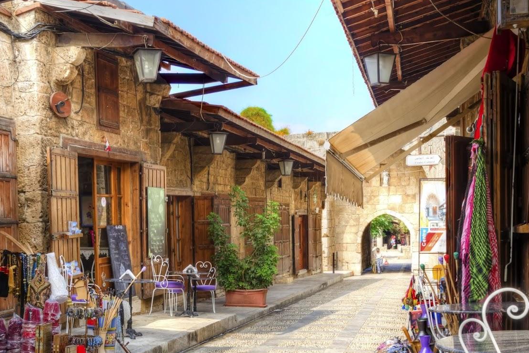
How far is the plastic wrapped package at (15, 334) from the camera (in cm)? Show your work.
Opposite edges: (15, 313), (13, 349)
Actual size ≈ 35.0 cm
Size in the image = sqrt((15 - 13)^2 + (349 - 313)^2) = 36 px
Focal length ≈ 670 px
Depth = focal length * actual size / size in the image = 670 * 35.0 / 36 = 651.4 cm
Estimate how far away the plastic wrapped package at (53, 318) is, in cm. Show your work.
Opposite edges: (54, 299), (54, 334)
Actual size ≈ 33.7 cm
Size in the image = 334 - 299 = 35 px
Depth = focal length * actual size / size in the image = 670 * 33.7 / 35 = 645.1 cm
